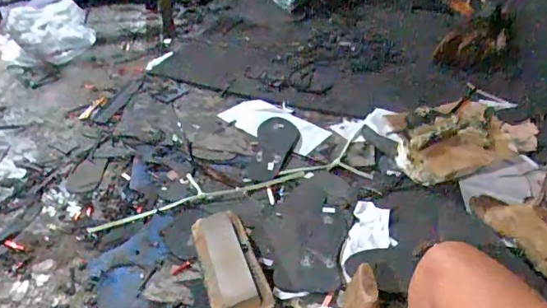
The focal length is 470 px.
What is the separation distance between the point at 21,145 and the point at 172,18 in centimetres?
95.9

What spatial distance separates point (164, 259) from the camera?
0.806 meters

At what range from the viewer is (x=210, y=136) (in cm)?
114.3

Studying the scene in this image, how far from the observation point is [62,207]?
93.0 cm

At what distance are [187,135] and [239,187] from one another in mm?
246

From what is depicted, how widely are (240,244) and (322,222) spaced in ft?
0.657

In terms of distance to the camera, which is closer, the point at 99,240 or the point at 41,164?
the point at 99,240

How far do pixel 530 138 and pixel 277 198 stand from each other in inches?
26.26

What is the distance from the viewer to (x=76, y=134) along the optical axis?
45.12 inches

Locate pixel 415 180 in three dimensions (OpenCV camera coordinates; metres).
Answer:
(0.306, 0.057, 1.009)

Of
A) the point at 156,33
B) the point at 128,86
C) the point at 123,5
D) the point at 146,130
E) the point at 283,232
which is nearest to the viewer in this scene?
the point at 283,232

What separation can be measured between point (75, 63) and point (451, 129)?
45.61 inches

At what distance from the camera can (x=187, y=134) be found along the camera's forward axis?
1143mm

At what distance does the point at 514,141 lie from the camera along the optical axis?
1101mm

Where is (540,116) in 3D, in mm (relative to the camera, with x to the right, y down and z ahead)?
(661, -93, 1160)

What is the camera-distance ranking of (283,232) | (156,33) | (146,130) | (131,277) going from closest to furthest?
(131,277) < (283,232) < (146,130) < (156,33)

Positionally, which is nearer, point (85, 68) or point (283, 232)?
point (283, 232)

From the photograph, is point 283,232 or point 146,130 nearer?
point 283,232

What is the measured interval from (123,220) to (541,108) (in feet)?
3.315

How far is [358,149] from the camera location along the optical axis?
44.67 inches

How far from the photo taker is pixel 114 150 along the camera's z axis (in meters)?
1.069

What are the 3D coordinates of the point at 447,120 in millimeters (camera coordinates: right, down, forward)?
(379, -72, 1020)

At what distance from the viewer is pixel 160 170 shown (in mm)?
1022
